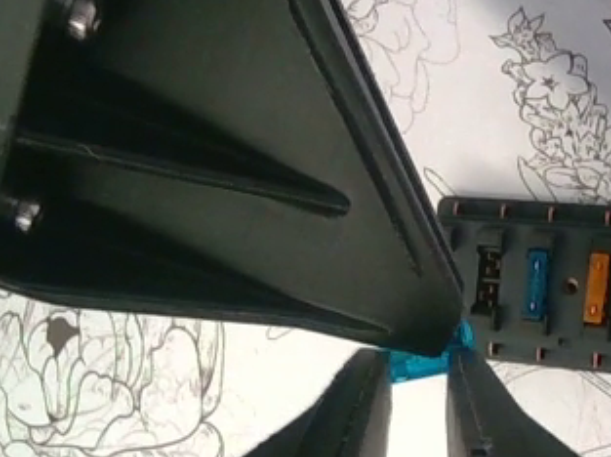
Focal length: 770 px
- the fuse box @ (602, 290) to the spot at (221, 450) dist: 157 mm
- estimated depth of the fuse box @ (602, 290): 202 mm
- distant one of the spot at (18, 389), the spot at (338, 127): the spot at (18, 389)
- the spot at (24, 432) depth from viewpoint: 328 mm
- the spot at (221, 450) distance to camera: 289 mm
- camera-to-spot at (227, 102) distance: 116 mm
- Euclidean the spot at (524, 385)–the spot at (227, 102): 167 mm
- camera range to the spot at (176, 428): 298 mm
